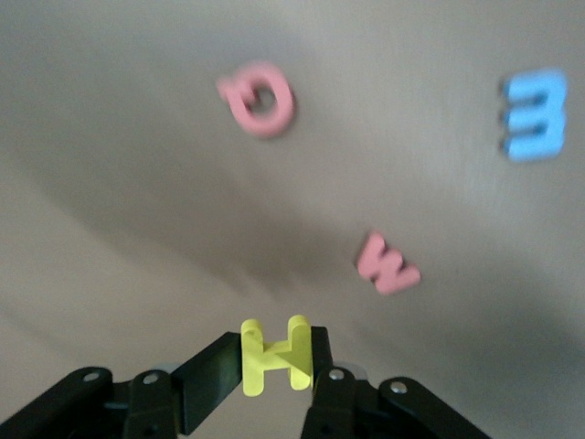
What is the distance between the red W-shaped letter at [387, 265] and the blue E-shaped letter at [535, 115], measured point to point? 10.1 cm
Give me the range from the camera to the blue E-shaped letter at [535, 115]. 16.4 cm
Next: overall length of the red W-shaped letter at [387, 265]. 3.4 cm
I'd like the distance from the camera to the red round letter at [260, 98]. 18.5 cm
